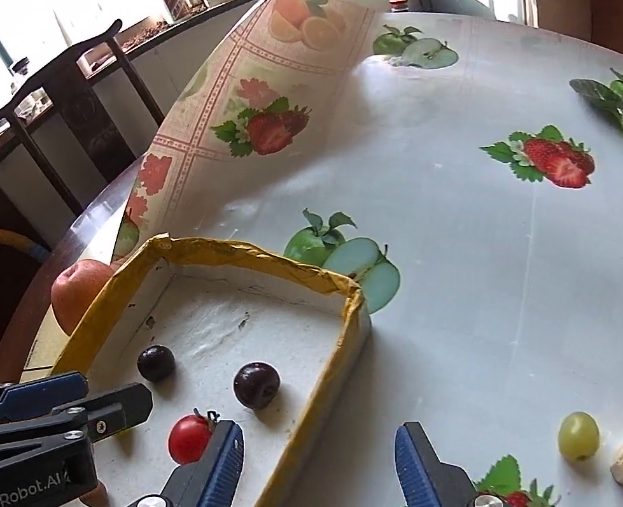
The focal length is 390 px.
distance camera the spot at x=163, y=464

21.5 cm.

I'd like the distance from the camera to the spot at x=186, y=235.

35.0 cm.

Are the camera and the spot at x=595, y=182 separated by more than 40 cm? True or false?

False.

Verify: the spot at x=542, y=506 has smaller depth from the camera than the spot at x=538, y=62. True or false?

True.

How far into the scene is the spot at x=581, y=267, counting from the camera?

21.2 cm.

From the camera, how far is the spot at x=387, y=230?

27.5 cm.

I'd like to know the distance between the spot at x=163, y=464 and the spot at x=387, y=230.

22.2 cm.

